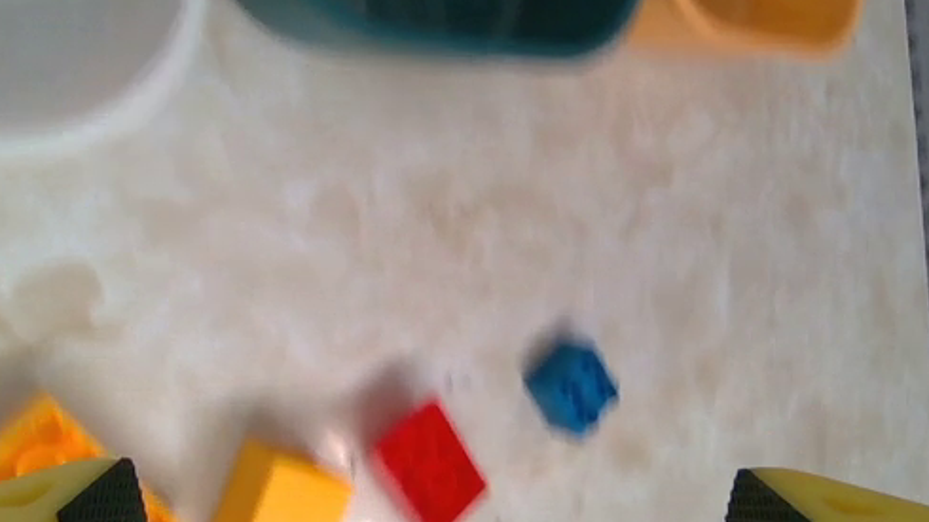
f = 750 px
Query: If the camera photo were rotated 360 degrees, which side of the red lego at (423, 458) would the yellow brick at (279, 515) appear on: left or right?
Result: left
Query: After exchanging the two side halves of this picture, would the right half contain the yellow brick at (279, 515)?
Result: yes
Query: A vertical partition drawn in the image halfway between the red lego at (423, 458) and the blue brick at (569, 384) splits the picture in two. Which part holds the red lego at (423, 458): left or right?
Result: left
